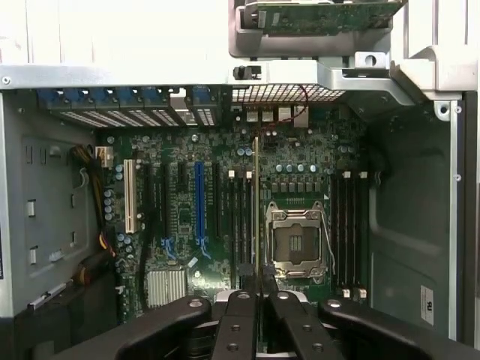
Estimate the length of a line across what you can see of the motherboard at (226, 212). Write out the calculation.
Actual size ≈ 26.9 cm
Edges: (112, 225), (332, 202)
Size in the image = sqrt((332 - 112)^2 + (225 - 202)^2) = 221 px
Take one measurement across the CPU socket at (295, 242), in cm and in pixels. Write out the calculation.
Actual size ≈ 8.4 cm
Edges: (295, 209), (296, 278)
Size in the image = sqrt((296 - 295)^2 + (278 - 209)^2) = 69 px
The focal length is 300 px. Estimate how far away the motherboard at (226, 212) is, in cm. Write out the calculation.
Distance from the camera = focal length * actual size / size in the image = 300 * 26.9 / 221 = 36.5 cm
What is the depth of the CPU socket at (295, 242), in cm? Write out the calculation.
Distance from the camera = focal length * actual size / size in the image = 300 * 8.4 / 69 = 36.5 cm
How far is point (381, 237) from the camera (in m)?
0.34
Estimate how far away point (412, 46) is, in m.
0.38
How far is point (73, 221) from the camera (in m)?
0.30
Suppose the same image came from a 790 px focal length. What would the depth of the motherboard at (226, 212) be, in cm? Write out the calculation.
Distance from the camera = focal length * actual size / size in the image = 790 * 26.9 / 221 = 96.2 cm
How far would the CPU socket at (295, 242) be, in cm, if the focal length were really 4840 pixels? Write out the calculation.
Distance from the camera = focal length * actual size / size in the image = 4840 * 8.4 / 69 = 589.2 cm
